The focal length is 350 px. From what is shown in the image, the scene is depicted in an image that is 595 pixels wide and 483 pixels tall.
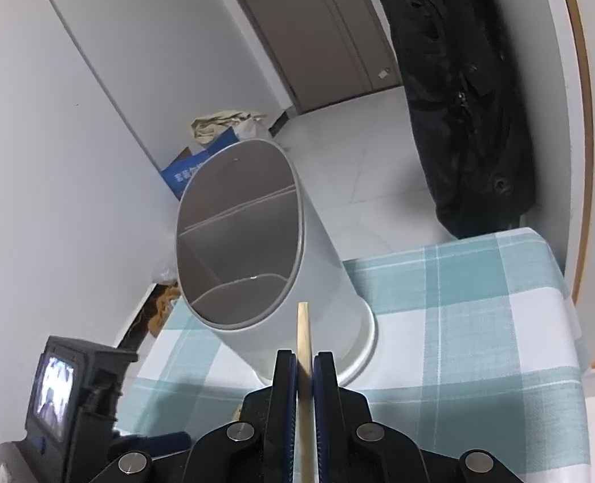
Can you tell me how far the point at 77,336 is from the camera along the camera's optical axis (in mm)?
999

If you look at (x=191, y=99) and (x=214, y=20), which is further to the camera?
(x=214, y=20)

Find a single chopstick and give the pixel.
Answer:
(303,326)

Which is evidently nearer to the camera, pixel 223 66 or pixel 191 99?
pixel 191 99

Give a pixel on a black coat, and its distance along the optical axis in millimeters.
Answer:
(456, 103), 355 millimeters

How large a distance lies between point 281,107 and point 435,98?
240.7 cm

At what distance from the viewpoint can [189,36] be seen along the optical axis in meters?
1.742

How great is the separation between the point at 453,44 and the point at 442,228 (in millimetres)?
734

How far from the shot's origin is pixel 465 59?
0.322m

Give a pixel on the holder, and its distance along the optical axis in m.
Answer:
(325, 286), 0.226 m

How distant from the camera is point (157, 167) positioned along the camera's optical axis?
145.3 centimetres

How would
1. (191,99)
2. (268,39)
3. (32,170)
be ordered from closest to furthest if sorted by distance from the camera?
(32,170) → (191,99) → (268,39)

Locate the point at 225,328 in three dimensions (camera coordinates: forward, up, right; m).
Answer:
(0.216, -0.055, -0.046)

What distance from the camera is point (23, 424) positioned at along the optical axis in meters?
0.731

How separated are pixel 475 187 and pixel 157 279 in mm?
1221

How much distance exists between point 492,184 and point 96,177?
1.285m

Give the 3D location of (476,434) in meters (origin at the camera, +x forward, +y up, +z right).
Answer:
(0.181, -0.123, 0.116)

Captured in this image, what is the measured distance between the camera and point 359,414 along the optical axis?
0.080 metres

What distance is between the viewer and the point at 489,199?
0.399 meters

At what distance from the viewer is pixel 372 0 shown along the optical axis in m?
1.905
